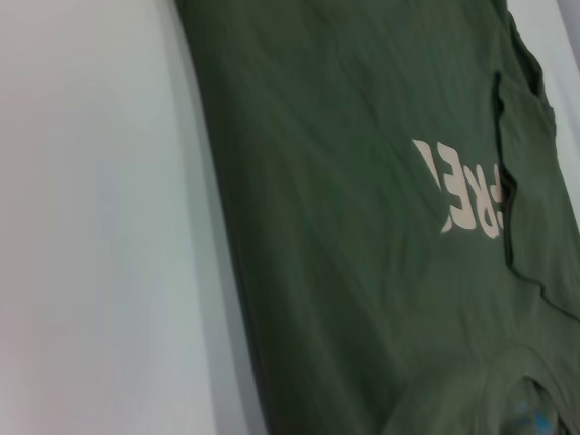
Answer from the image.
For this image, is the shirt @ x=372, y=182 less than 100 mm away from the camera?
No.
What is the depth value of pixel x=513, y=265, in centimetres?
The depth is 41.3 cm.
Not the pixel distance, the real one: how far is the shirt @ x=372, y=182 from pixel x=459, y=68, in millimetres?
197 mm
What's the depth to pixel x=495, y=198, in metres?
Maybe 0.429 m.
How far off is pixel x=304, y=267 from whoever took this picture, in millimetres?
It's roughly 218 mm from the lens.
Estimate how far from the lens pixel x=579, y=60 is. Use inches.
36.8 in.
